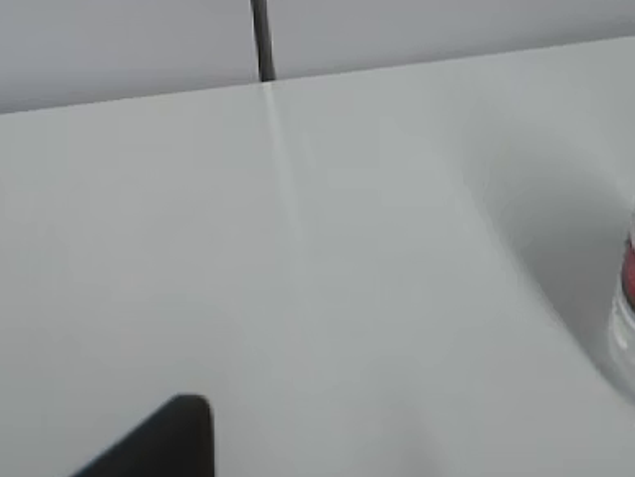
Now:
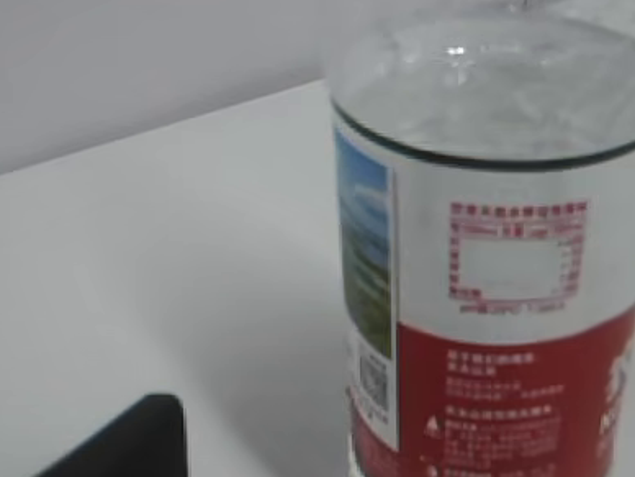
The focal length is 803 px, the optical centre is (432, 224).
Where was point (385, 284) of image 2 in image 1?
out of view
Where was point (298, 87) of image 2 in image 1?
[609, 42]
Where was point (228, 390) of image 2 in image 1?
[525, 246]
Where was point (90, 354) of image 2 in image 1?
[434, 201]
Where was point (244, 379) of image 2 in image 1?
[538, 242]
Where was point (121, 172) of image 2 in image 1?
[462, 84]
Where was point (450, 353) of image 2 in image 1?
out of view
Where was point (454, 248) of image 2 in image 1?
out of view
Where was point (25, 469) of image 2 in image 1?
[390, 258]
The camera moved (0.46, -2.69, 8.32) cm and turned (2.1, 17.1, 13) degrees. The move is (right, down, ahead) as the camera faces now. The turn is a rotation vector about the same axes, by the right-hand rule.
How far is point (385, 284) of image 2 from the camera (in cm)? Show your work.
Same point in image 1: out of view, so can't triangulate
Depth ~ 14.0 cm
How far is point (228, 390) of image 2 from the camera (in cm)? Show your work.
Same point in image 1: (525, 246)
Lens distortion: small
With the camera's turn undone = (525, 246) rotated by (-2.1, -17.1, -13) degrees = (291, 282)
Disparity in y = 282 - 390 = -108 px
Pixels from centre = 282 - 224 = 58 px
Depth = (focal length * move down - pixels from centre * move ahead) / disparity = (803 * (-2.69) - 58 * 8.32) / (-108) = (-2160.07 - 482.56) / (-108) = -2642.63 / (-108) = 24.5 cm
